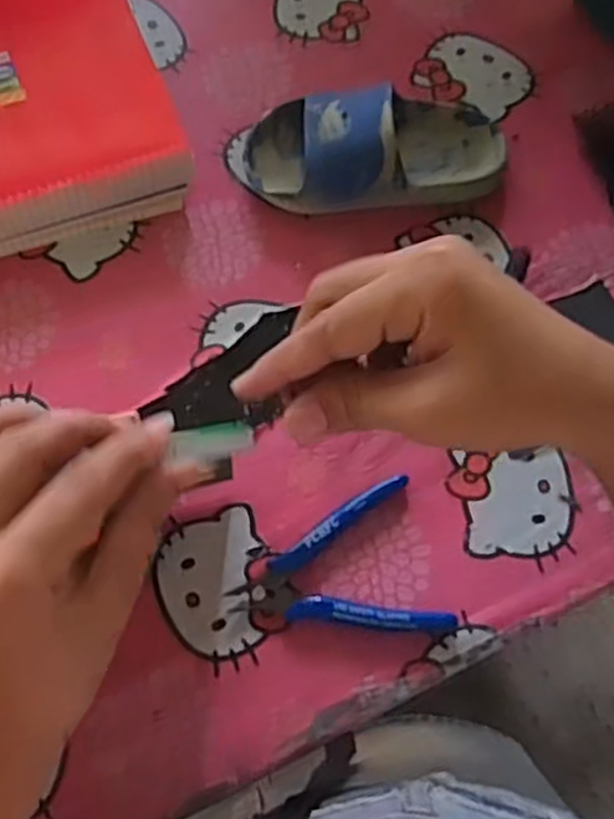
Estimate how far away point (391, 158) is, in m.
0.528
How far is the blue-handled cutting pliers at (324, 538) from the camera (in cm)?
46.6
